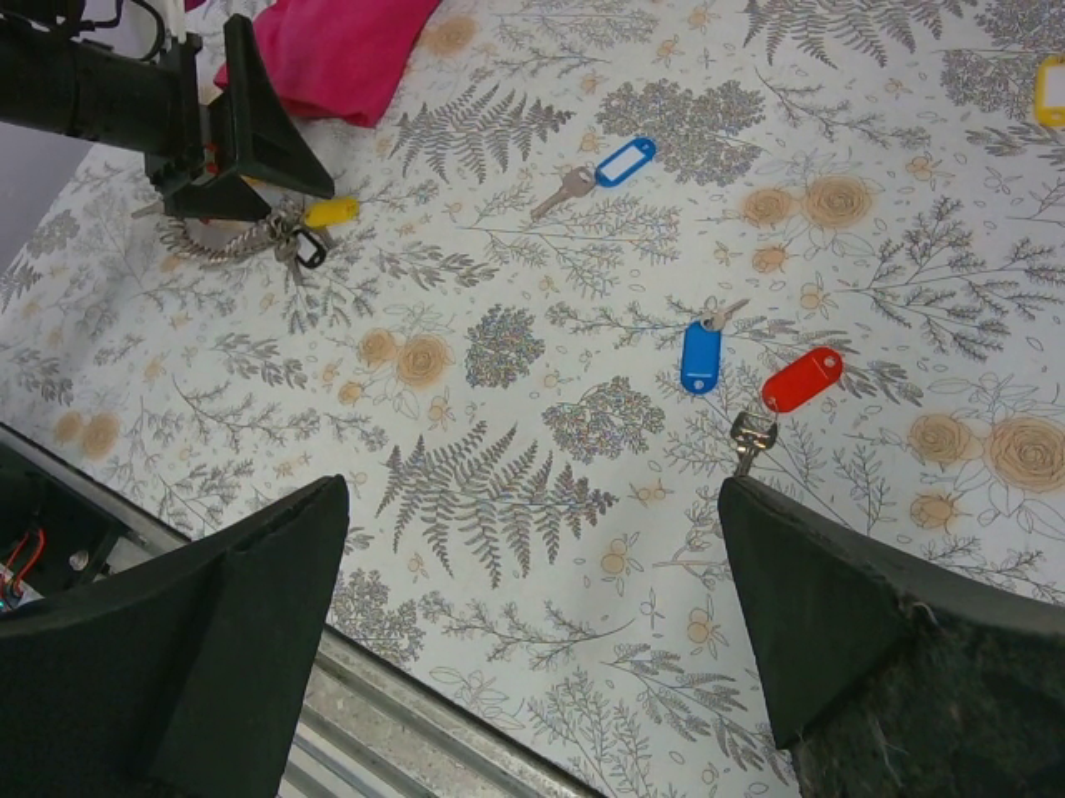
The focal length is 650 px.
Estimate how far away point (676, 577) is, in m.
0.355
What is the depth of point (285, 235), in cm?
53.9
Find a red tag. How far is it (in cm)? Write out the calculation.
Pixel: (801, 381)
Edges: (765, 404), (839, 356)
Size in the image = √((839 - 765)² + (404 - 356)²) = 88 px
Physical size ≈ 4.9 cm
Depth = focal length × physical size / size in the image = 650 × 4.9 / 88 = 36.2 cm
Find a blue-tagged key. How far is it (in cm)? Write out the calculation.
Pixel: (623, 165)
Edges: (598, 183), (651, 141)
Size in the image = √((651 - 598)² + (183 - 141)²) = 68 px
Physical size ≈ 5.0 cm
Depth = focal length × physical size / size in the image = 650 × 5.0 / 68 = 47.8 cm
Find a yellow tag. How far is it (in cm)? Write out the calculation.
Pixel: (335, 211)
Edges: (305, 218), (357, 206)
Size in the image = √((357 - 305)² + (218 - 206)²) = 53 px
Physical size ≈ 4.5 cm
Depth = focal length × physical size / size in the image = 650 × 4.5 / 53 = 55.2 cm
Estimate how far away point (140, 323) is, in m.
0.559
